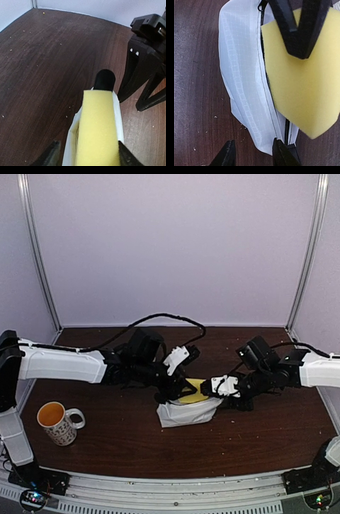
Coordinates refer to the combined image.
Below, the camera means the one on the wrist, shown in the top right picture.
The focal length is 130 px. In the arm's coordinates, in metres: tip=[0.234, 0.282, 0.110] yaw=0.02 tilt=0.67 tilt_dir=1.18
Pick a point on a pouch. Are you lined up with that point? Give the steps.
Pouch: at (241, 70)
Where the gripper would land if lowered straight down: (234, 125)
Gap right in the image ~ -0.006 m, ignoring height (the point only appears right of the landing spot because of the viewpoint)
Gap up in the image ~ 0.065 m
Image right, in the arm's axes = (cos(yaw), sin(yaw)) = (cos(0.02), sin(0.02)) = (1.000, 0.020)
Image up, in the arm's axes = (-sin(yaw), cos(yaw)) = (-0.020, 1.000)
Move = gap right * image right + gap up * image up = -0.006 * (1.000, 0.020) + 0.065 * (-0.020, 1.000) = (-0.007, 0.065) m
Target = tip + move = (0.234, 0.282) + (-0.007, 0.065) = (0.227, 0.347) m
Length of the move = sqrt((-0.007)**2 + 0.065**2) = 0.065 m
Lined up (within 0.02 m)? 0.065 >= 0.02, so no
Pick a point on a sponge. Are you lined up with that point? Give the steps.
Sponge: at (307, 74)
Where the gripper would land if lowered straight down: (234, 125)
Gap right in the image ~ 0.026 m
Gap up in the image ~ 0.051 m
Image right, in the arm's axes = (cos(yaw), sin(yaw)) = (cos(0.02), sin(0.02)) = (1.000, 0.020)
Image up, in the arm's axes = (-sin(yaw), cos(yaw)) = (-0.020, 1.000)
Move = gap right * image right + gap up * image up = 0.026 * (1.000, 0.020) + 0.051 * (-0.020, 1.000) = (0.025, 0.052) m
Target = tip + move = (0.234, 0.282) + (0.025, 0.052) = (0.259, 0.334) m
Length of the move = sqrt(0.025**2 + 0.052**2) = 0.058 m
Lined up (within 0.02 m)? 0.058 >= 0.02, so no
